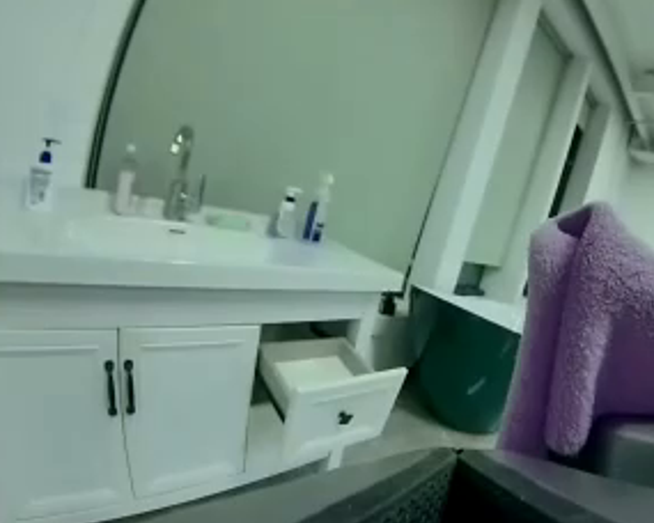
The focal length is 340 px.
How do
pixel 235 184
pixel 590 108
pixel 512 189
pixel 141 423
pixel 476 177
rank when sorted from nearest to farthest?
pixel 141 423 < pixel 235 184 < pixel 476 177 < pixel 512 189 < pixel 590 108

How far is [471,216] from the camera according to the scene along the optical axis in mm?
1827

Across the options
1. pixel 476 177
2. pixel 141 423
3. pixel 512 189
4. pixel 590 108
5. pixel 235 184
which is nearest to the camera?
pixel 141 423

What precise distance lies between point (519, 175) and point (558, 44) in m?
1.090

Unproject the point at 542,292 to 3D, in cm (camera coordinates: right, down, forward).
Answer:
(7.5, 1.1, 10.5)

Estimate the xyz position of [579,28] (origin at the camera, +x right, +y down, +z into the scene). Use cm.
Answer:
(162.2, -173.1, 175.3)

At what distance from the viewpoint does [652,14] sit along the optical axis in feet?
4.633

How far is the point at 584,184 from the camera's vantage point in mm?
2614

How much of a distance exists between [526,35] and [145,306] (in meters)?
2.186

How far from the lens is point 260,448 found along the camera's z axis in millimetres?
895

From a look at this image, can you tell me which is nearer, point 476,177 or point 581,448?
point 581,448

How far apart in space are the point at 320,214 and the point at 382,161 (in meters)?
0.634

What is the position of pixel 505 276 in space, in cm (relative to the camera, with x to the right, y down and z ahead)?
(138.5, 11.1, 246.4)

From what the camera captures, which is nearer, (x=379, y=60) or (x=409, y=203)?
(x=379, y=60)

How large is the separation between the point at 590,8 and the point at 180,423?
2989mm

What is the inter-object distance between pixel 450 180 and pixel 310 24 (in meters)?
1.047

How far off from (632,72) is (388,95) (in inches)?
101.60

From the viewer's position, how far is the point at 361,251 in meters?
1.758

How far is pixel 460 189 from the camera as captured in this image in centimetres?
174.7

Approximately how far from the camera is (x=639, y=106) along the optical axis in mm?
2365

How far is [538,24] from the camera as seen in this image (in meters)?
1.802

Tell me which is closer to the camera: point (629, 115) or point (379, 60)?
point (379, 60)

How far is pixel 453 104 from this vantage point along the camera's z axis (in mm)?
1718
